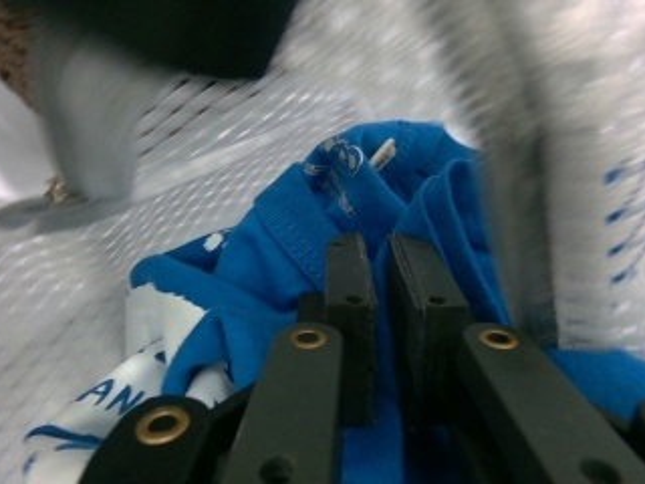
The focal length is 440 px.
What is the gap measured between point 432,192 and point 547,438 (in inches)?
2.48

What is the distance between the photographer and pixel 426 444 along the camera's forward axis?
7.3cm

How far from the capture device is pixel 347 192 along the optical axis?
11.9cm

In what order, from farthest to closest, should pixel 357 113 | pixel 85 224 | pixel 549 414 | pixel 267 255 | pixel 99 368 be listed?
pixel 357 113
pixel 85 224
pixel 99 368
pixel 267 255
pixel 549 414

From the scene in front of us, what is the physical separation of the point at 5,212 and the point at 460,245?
0.176 m

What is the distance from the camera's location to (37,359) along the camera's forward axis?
140 mm

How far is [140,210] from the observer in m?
0.178

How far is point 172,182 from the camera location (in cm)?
18.6

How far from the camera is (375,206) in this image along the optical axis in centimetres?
11.5

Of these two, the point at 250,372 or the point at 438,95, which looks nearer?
the point at 250,372

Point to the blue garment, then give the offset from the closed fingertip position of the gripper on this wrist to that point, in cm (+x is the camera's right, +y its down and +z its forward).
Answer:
[265,263], offset (-2.7, -0.1, -0.2)

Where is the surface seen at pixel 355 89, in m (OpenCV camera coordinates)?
(0.017, -0.077, 0.220)

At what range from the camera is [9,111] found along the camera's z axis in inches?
8.35

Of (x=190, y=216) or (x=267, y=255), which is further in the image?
(x=190, y=216)

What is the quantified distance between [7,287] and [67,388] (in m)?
0.055

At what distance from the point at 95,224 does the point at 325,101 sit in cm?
11.7

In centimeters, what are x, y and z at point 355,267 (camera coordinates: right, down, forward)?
(0.7, 0.5, 8.6)

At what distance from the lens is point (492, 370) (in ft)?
0.193

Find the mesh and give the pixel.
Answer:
(244, 130)
